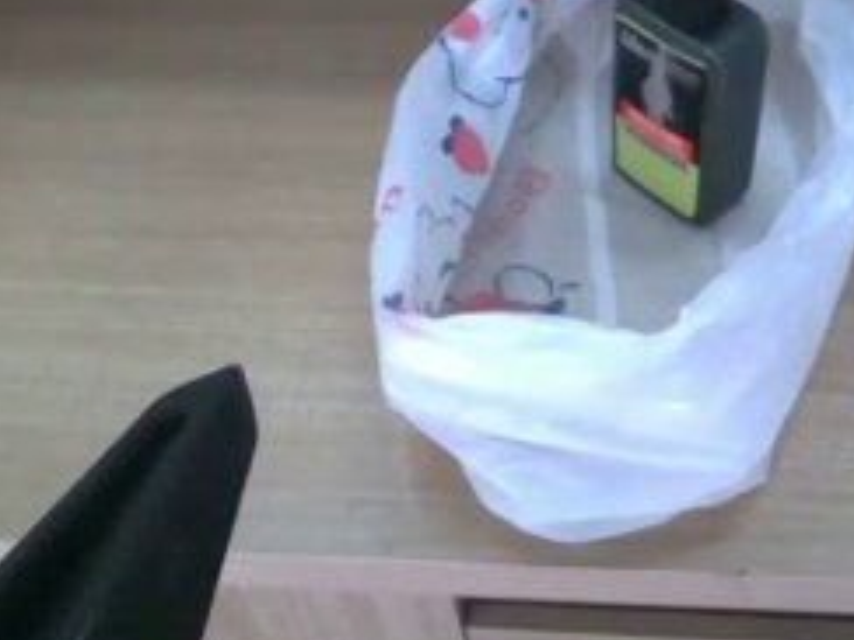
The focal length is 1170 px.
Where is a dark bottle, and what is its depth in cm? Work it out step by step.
Location: (694, 36)
Edges: (618, 58), (765, 65)
Apparent size = sqrt((765 - 618)^2 + (65 - 58)^2) = 147 px
Real size ≈ 6.2 cm
Depth = focal length * real size / apparent size = 1170 * 6.2 / 147 = 49.3 cm
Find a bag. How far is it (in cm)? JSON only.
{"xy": [600, 333], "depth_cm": 38.5}
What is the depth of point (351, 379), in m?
0.494
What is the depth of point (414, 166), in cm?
46.1
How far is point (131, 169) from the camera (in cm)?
56.3
